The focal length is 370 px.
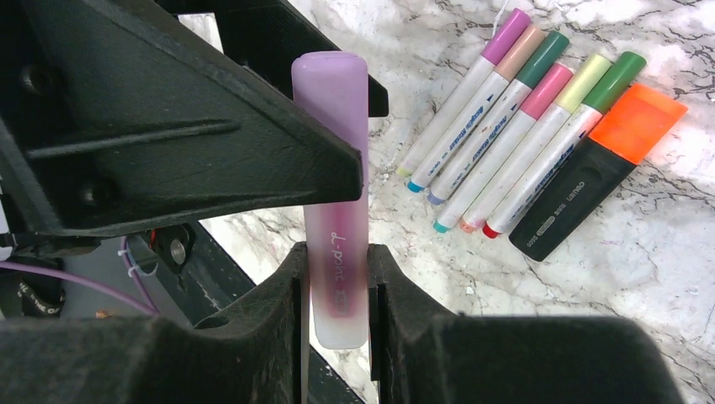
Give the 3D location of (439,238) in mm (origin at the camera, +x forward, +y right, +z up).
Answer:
(261, 57, -24)

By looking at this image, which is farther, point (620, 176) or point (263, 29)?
point (620, 176)

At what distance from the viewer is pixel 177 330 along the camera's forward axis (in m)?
0.04

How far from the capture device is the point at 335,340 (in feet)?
0.50

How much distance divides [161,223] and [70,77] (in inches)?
1.67

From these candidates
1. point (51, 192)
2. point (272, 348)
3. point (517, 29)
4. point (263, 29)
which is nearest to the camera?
point (272, 348)

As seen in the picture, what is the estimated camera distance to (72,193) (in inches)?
3.77

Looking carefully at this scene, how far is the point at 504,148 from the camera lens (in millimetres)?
218

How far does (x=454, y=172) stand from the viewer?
237mm

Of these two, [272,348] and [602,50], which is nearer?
[272,348]

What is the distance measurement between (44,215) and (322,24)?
0.825 ft

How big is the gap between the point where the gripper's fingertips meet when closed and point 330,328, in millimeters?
33

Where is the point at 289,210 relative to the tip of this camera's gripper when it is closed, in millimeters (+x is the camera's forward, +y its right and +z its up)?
(190, -59, 12)

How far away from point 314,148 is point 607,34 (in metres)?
0.19

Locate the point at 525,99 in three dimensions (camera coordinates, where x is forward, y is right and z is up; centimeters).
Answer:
(21.2, 9.6, 6.1)

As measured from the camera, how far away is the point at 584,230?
0.21 metres

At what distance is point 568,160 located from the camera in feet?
0.66

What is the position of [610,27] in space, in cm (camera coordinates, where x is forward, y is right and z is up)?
(19.1, 13.2, 9.4)

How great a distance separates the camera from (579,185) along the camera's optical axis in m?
0.20

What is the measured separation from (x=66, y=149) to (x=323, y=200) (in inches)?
2.54

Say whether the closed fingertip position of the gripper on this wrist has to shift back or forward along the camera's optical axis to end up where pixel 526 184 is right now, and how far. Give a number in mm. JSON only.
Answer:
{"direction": "forward", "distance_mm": 64}

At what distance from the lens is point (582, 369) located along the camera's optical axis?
31 mm

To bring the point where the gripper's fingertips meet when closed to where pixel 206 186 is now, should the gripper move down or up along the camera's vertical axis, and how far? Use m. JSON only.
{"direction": "up", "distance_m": 0.023}

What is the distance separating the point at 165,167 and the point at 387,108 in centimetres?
10.2

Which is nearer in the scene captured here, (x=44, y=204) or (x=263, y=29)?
(x=44, y=204)

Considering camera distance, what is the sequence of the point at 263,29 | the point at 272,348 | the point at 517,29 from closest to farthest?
the point at 272,348, the point at 263,29, the point at 517,29

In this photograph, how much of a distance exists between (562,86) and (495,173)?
0.06 m
